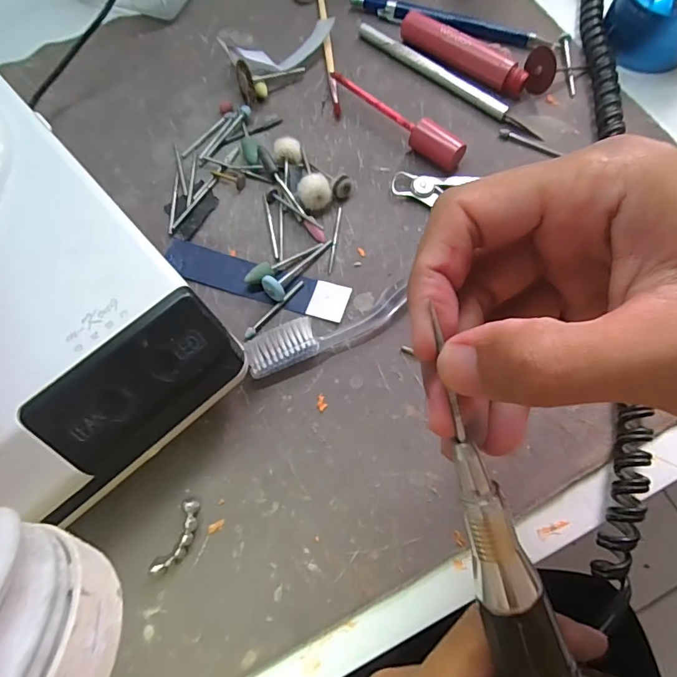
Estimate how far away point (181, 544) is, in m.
0.20
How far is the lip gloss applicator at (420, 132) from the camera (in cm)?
28.0
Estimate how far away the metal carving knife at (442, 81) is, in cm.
29.6
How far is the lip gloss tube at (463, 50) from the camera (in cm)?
29.7
